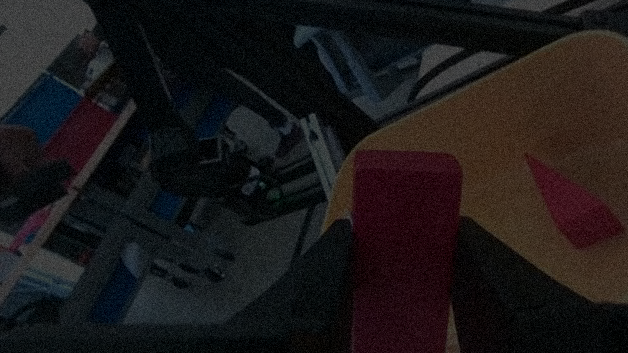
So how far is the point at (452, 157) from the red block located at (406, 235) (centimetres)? approx. 2.2 centimetres
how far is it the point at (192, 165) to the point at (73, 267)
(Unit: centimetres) approx. 220.4 centimetres
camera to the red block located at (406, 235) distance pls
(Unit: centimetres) approx. 9.3 centimetres
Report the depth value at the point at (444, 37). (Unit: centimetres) approx. 25.4 centimetres
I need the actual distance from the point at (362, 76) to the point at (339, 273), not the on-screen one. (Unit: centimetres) approx. 128.6 centimetres
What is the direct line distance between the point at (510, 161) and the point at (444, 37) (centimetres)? approx. 10.1 centimetres
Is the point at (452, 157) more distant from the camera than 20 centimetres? no
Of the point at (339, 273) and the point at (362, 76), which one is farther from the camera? the point at (362, 76)
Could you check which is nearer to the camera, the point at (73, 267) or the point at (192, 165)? the point at (192, 165)
